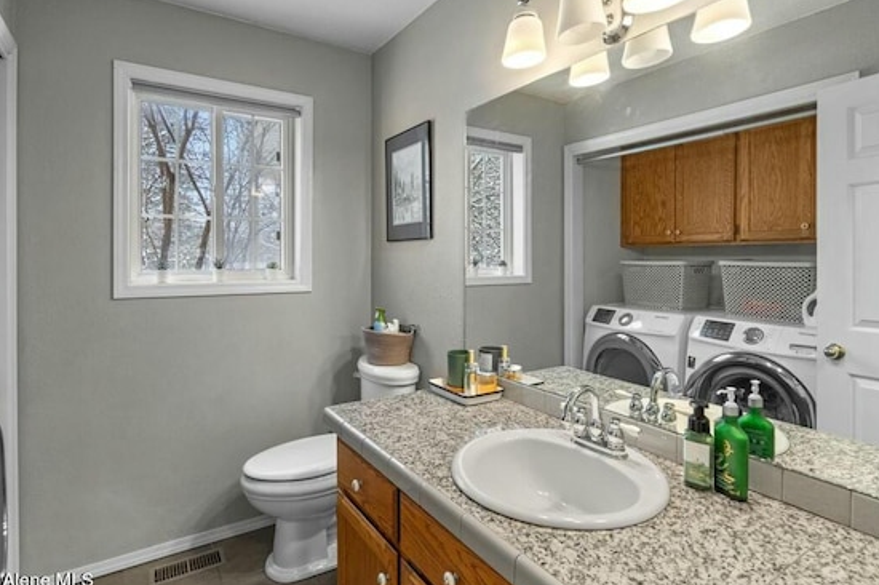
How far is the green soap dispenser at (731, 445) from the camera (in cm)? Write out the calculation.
Edge pixels: (731, 390), (731, 498)
Physical span ≈ 21.1 cm
Apparent span = 498 - 390 = 108 px
Focal length ≈ 480 px
Distance from the camera = focal length · physical span / apparent span = 480 · 21.1 / 108 = 93.8 cm
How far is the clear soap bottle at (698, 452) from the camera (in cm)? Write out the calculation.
Edge pixels: (698, 403), (698, 489)
Physical span ≈ 17.5 cm
Apparent span = 489 - 403 = 86 px
Distance from the camera = focal length · physical span / apparent span = 480 · 17.5 / 86 = 97.7 cm
